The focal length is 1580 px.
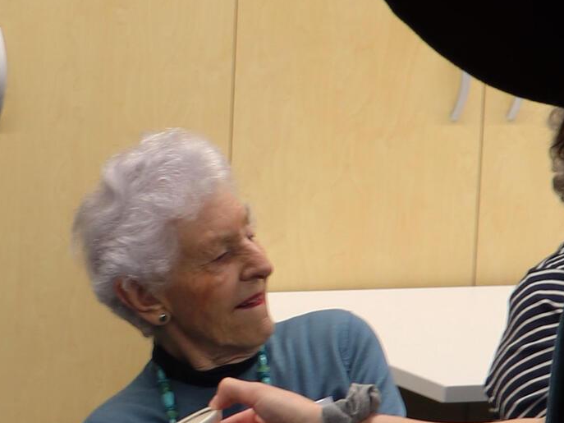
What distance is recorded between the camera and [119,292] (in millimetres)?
2275

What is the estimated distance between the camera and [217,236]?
2.25 m

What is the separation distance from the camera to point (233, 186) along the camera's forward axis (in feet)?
7.55

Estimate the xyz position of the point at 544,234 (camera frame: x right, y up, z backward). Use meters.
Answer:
(0.61, -0.05, -3.68)

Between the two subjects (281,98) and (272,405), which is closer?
(272,405)

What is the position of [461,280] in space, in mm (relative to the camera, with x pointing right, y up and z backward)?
(410, -158, -3626)

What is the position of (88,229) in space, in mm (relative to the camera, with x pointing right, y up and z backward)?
(-287, -27, -2332)

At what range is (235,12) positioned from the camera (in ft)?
10.6

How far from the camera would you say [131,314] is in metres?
2.28

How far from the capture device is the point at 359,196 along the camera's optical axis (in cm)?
349

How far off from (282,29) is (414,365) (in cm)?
90

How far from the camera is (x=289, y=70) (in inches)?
132

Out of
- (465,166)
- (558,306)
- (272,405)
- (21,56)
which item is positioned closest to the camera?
(272,405)

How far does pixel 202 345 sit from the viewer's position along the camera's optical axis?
225 cm

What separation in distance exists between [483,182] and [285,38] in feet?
1.97

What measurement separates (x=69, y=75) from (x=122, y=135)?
0.53ft

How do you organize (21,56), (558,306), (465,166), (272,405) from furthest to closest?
(465,166), (21,56), (558,306), (272,405)

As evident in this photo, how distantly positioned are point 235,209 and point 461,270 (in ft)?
4.69

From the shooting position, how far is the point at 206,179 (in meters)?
2.28

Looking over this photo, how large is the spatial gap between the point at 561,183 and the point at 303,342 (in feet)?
1.74

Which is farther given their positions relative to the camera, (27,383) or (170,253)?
(27,383)

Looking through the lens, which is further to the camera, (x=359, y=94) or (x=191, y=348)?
(x=359, y=94)

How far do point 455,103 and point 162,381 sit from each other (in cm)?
152
